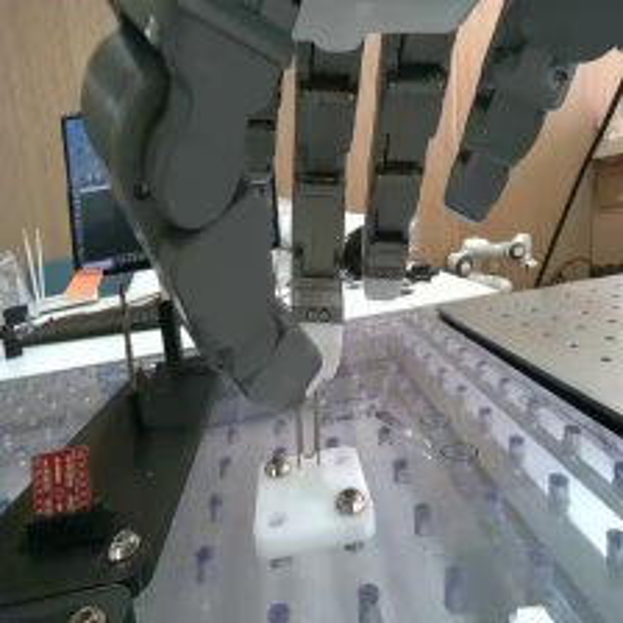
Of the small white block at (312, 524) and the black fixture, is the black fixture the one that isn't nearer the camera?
yes
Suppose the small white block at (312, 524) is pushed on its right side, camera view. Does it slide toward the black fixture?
yes
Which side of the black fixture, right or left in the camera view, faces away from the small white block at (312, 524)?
left
